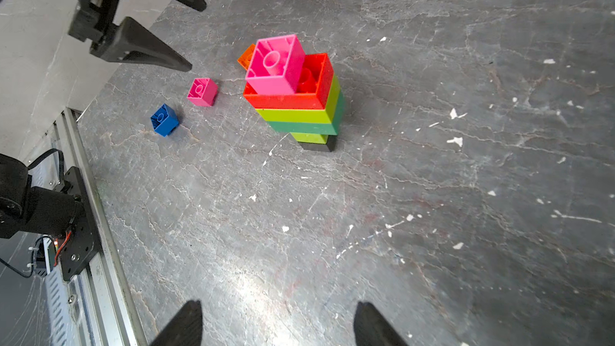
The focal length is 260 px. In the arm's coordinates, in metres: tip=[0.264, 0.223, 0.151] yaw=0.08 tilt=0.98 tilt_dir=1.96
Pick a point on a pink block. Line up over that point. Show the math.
Pink block: pixel (273, 74)
Spot straight below the gripper: (355, 305)
Offset right in the image ≈ -0.020 m
Offset up in the image ≈ 0.139 m
Image right, in the arm's axes = (cos(yaw), sin(yaw)) = (cos(0.08), sin(0.08)) = (0.997, 0.080)
Image up, in the arm's axes = (-sin(yaw), cos(yaw)) = (-0.080, 0.997)
Move = offset right * image right + offset up * image up = -0.020 * (0.997, 0.080) + 0.139 * (-0.080, 0.997) = (-0.031, 0.137) m
Target = tip + move = (0.264, 0.223) + (-0.031, 0.137) = (0.233, 0.360) m
Distance to move = sqrt((-0.031)^2 + 0.137^2) = 0.140 m
Lined up to begin with (within 0.02 m)? 0.140 >= 0.02, so no
